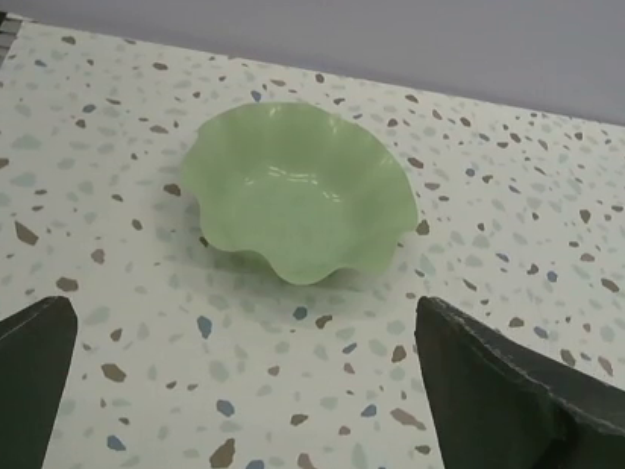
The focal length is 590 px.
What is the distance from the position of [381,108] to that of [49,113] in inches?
15.90

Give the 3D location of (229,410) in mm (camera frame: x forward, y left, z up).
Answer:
(468, 66, -138)

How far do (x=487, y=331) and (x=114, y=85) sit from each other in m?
0.64

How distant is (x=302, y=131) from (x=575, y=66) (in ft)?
1.42

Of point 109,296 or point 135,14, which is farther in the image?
point 135,14

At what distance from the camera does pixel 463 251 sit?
64.4 cm

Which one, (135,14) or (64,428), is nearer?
(64,428)

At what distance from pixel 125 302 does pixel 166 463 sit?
0.459 ft

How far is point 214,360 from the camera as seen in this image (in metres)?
0.49

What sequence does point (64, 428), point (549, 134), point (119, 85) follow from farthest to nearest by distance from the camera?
1. point (549, 134)
2. point (119, 85)
3. point (64, 428)

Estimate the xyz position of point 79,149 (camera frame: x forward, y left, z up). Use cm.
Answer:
(59.1, 24.0, 8.8)

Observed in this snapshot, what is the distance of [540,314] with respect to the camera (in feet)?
2.02

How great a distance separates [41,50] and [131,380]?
431 millimetres

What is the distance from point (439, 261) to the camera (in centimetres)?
62.5

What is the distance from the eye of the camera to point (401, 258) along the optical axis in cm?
61.4

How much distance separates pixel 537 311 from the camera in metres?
0.62

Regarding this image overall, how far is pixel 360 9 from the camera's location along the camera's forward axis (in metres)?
0.73

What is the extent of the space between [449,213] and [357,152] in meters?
0.13

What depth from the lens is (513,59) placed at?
0.80 metres

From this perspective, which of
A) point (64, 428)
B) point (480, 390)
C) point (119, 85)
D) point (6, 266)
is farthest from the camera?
point (119, 85)

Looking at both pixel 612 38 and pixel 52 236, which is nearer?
pixel 52 236

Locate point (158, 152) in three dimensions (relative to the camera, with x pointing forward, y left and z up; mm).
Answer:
(617, 164, 87)

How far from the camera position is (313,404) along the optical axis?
19.32 inches
